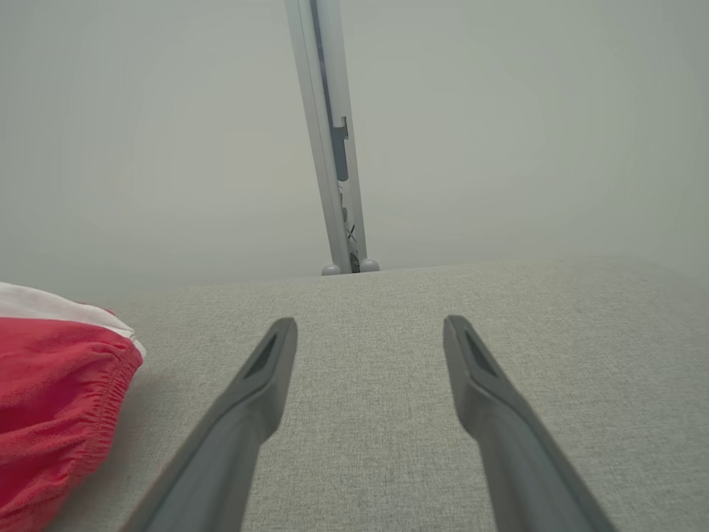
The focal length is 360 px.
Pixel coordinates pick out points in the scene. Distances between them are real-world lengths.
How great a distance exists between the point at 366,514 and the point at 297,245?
22.70 inches

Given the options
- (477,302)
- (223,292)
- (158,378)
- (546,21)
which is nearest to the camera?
(158,378)

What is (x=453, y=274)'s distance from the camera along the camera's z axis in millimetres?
389

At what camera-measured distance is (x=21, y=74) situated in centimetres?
59.2

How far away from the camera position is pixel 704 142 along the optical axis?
1.974ft

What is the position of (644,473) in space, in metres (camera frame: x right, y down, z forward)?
(0.152, 0.109, 0.173)

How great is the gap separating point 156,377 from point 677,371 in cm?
37.9

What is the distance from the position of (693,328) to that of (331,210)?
540 mm

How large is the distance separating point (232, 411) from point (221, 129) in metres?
0.641

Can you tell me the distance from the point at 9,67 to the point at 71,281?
37.8 centimetres

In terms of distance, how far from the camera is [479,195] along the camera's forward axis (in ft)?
2.172

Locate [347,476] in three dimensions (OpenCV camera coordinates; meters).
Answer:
(-0.004, 0.115, 0.188)

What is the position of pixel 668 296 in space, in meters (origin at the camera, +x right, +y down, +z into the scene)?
(0.287, 0.027, 0.315)

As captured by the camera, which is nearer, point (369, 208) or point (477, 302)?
point (477, 302)

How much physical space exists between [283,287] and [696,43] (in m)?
0.726

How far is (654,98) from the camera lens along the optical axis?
0.582 metres

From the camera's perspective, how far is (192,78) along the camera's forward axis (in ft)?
1.960

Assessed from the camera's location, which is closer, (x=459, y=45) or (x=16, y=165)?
(x=459, y=45)

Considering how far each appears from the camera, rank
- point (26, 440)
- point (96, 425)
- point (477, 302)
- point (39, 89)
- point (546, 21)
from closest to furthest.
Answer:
point (26, 440)
point (96, 425)
point (477, 302)
point (546, 21)
point (39, 89)

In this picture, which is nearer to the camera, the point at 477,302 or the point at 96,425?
the point at 96,425

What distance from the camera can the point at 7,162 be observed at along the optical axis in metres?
0.645

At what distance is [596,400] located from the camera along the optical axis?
21.7cm

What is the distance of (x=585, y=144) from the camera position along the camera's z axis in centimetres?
61.7
